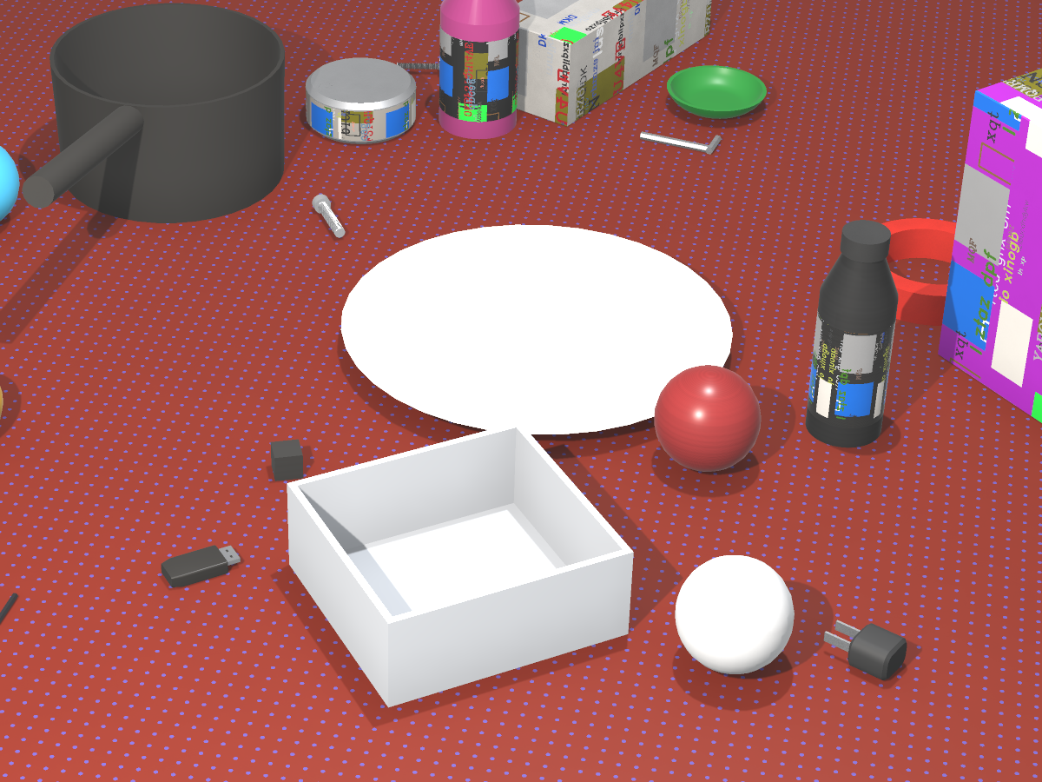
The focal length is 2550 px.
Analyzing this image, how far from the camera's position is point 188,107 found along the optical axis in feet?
5.866

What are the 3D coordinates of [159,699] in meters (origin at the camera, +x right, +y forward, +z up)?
(-0.200, 1.407, -0.170)

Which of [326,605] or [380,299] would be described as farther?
[380,299]

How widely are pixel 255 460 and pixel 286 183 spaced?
13.99 inches

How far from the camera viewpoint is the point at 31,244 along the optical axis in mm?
1809

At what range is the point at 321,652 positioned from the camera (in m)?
1.444

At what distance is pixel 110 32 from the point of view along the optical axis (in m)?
1.915

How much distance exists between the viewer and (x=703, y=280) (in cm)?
176.0

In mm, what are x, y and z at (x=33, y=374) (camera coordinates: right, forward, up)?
(-320, 1671, 11)

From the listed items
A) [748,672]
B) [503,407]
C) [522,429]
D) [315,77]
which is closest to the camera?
[748,672]

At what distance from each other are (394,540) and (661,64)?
0.677 meters

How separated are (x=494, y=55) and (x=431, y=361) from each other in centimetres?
33.1

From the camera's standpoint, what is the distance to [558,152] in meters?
1.945

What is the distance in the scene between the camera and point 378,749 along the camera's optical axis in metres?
1.378

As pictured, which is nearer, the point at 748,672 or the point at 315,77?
the point at 748,672

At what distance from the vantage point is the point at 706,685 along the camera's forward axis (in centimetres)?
142.9

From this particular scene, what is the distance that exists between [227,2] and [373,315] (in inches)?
21.00
